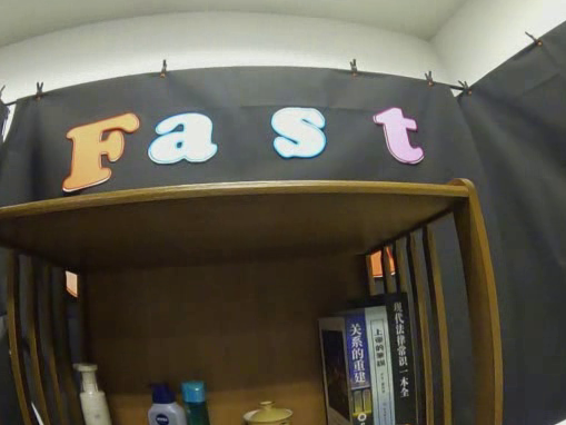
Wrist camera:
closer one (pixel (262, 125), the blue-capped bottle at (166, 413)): The blue-capped bottle at (166, 413)
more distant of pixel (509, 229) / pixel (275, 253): Pixel (509, 229)
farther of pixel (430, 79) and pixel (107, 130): Pixel (430, 79)
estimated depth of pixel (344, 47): 5.4 feet
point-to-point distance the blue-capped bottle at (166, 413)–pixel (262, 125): 3.4 feet
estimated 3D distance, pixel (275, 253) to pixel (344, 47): 5.0 feet
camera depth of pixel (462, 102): 5.0 feet
